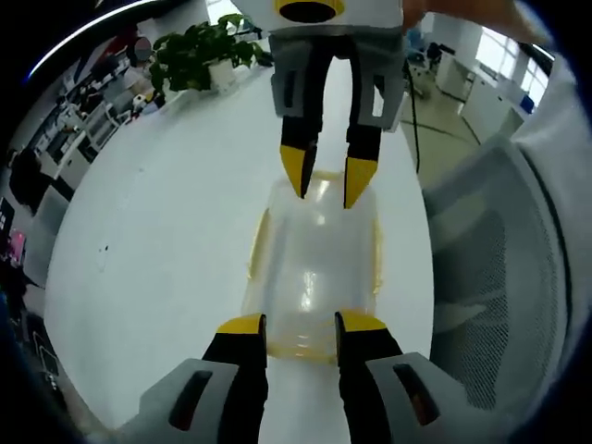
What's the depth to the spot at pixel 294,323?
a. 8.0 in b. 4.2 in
a

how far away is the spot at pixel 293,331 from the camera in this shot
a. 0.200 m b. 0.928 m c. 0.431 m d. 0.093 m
a

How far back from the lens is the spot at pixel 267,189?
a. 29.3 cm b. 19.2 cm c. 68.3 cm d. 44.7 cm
a

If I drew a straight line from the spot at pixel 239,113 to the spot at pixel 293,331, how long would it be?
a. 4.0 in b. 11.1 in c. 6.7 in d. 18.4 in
d

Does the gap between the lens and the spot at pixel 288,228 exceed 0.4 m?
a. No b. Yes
a

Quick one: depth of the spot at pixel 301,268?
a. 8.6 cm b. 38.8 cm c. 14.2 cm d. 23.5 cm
d

